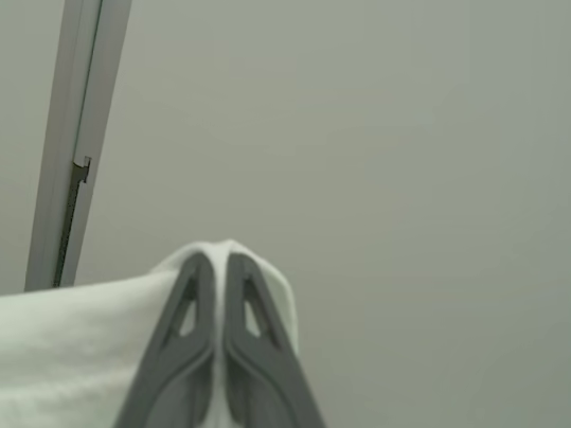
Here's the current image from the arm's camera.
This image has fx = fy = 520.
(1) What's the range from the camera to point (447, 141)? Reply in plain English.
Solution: I'd say 24.8in.
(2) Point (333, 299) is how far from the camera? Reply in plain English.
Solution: 27.3in, roughly.
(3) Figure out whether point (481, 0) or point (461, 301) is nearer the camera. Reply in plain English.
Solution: Point (481, 0), it seems.
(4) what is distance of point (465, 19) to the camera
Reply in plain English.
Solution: 23.0in, roughly.
